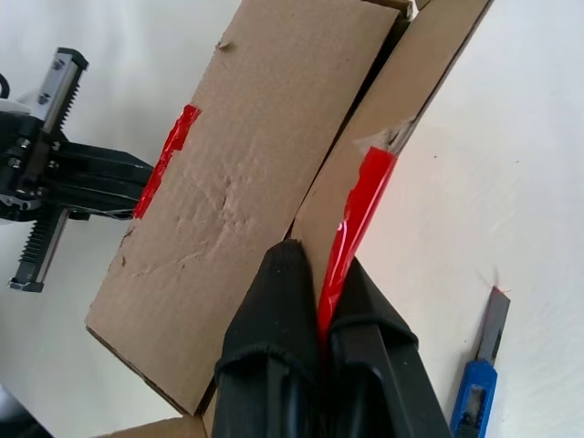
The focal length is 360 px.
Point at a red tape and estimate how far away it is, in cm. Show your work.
Pixel: (175, 141)
Edge pixels: (135, 217), (193, 106)
Size in pixels = √((193 − 135)² + (217 − 106)²) = 125 px
True size ≈ 4.4 cm
Distance = focal length × true size ÷ size in pixels = 360 × 4.4 ÷ 125 = 12.7 cm
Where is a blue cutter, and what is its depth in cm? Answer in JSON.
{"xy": [475, 397], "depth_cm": 19.5}
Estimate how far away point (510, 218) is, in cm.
20.7
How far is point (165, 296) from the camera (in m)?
0.11
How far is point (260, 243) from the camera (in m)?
0.11
